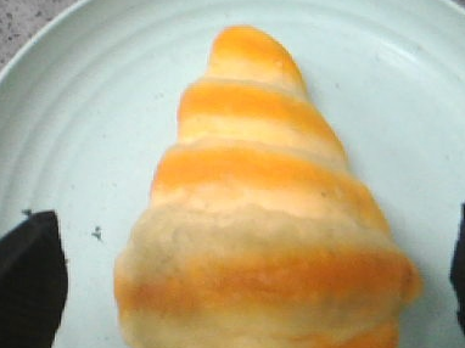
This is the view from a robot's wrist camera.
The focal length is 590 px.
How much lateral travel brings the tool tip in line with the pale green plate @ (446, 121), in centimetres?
Right 7 centimetres.
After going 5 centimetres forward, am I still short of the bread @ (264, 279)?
No.
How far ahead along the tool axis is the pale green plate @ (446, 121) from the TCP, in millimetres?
104 millimetres.
